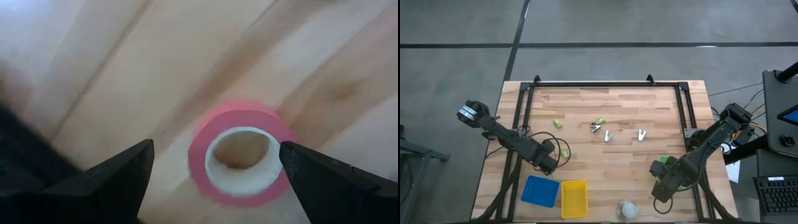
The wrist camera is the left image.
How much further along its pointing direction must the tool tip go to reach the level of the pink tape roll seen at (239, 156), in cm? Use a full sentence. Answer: In the gripper's forward direction, the gap from the tips to the pink tape roll seen at (239, 156) measures 2.9 cm.
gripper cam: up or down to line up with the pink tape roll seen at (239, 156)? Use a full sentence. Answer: Aiming the end effector at the pink tape roll seen at (239, 156) requires, in the camera image, a move down.
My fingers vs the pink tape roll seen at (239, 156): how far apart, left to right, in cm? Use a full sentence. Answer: In the left-right direction, the pink tape roll seen at (239, 156) is displaced from the claw by 1.8 cm right.
